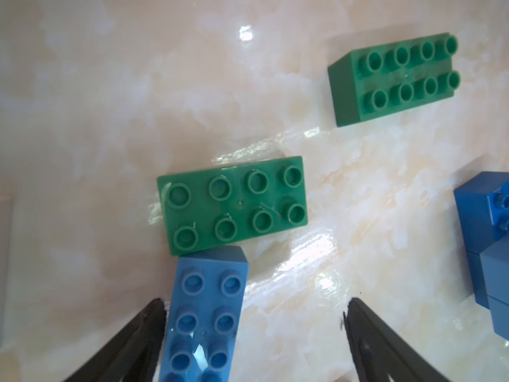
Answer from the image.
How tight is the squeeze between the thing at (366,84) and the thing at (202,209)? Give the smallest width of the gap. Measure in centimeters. 4 cm
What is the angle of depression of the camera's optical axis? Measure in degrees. 74 degrees
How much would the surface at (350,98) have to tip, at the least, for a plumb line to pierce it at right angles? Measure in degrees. 85 degrees
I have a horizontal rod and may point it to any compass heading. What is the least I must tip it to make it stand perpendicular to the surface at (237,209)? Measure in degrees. 89 degrees
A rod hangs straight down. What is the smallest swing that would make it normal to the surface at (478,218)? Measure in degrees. 89 degrees
